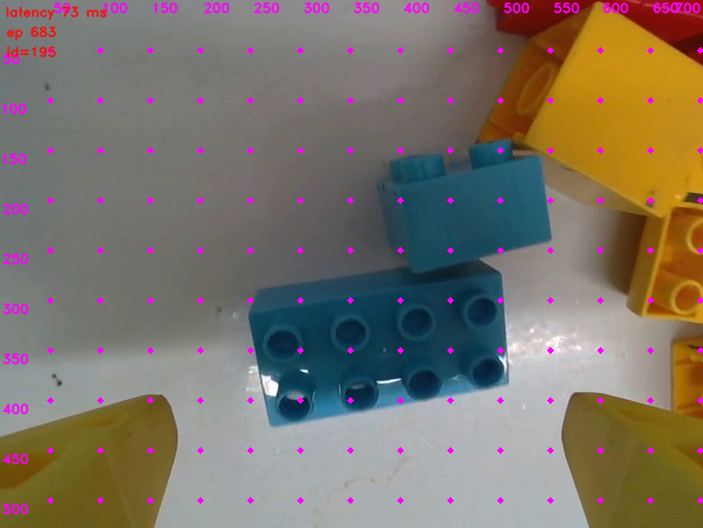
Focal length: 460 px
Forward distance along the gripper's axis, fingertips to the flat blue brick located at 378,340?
2.2 cm.

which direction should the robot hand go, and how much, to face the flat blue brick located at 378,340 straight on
Right 0.3 cm, then up 0.3 cm.

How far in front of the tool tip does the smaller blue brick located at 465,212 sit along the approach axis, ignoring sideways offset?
2.2 cm.

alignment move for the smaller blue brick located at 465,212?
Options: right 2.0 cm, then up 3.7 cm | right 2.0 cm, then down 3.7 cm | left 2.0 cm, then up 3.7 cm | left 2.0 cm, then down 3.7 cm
right 2.0 cm, then up 3.7 cm

